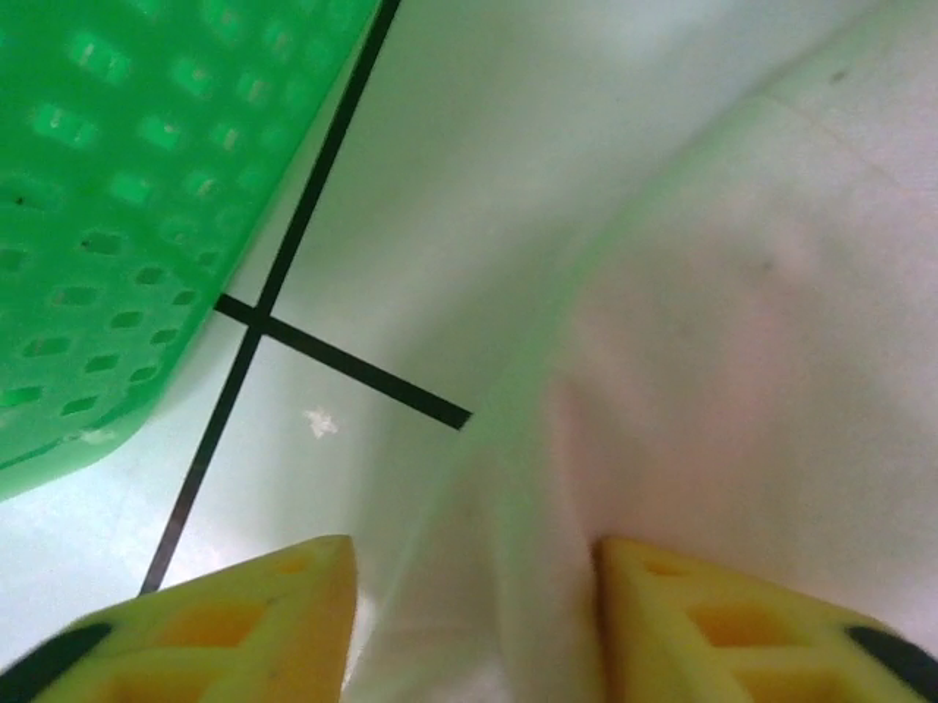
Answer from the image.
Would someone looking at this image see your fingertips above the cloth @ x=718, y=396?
nope
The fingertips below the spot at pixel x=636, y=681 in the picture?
nope
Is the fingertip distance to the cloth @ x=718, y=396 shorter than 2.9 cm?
nope
